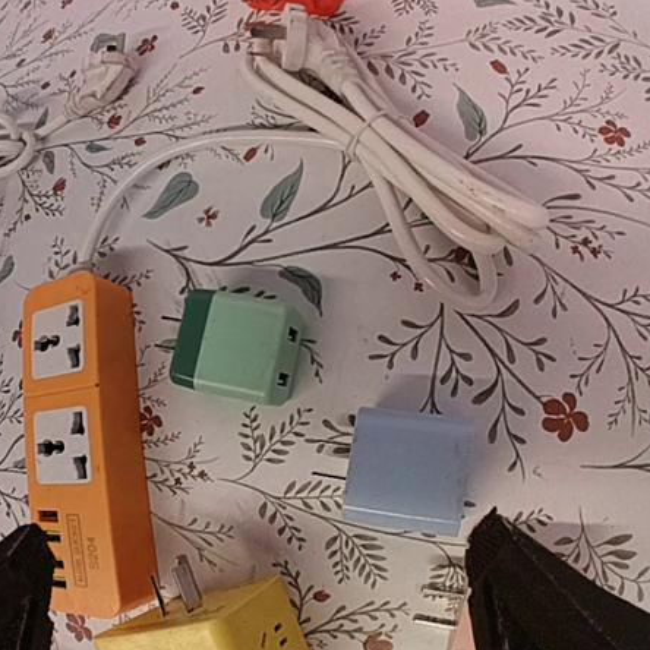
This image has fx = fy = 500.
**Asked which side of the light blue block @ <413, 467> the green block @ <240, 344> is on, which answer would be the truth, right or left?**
left

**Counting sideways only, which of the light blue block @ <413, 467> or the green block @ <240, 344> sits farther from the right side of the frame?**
the green block

